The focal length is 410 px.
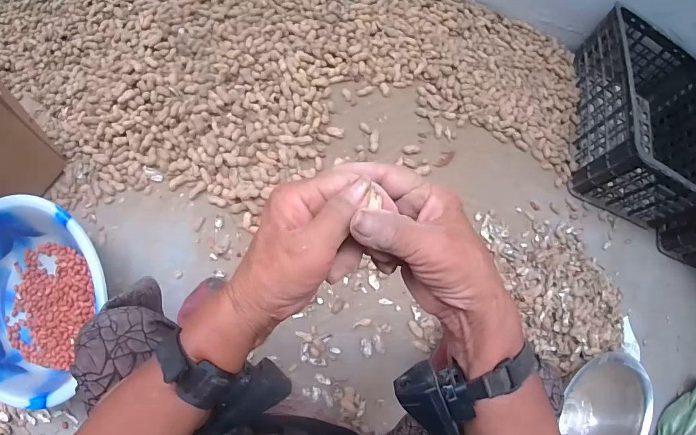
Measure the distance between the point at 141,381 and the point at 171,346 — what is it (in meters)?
0.039

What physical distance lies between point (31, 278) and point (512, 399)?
0.793 m

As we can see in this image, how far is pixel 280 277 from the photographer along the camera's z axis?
23.5 centimetres

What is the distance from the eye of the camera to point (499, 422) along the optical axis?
10.30 inches

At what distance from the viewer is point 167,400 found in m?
0.237

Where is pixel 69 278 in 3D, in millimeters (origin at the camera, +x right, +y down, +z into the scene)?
(-498, 127, 617)

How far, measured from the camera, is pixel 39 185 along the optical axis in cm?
62.3

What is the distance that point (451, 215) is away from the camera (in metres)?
0.267

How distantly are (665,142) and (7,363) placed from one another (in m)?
1.585

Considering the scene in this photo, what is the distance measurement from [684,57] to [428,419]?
1.052 metres

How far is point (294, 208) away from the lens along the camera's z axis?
249 millimetres

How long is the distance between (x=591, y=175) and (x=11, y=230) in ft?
3.915

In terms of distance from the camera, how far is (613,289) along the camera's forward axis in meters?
0.781

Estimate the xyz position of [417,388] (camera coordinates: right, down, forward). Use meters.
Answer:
(0.048, 0.116, 0.259)

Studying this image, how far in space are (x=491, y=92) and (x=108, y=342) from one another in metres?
0.868

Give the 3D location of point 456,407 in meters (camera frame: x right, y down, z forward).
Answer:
(0.077, 0.133, 0.259)

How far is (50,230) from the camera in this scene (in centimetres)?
60.5

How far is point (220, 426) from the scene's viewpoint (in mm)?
280
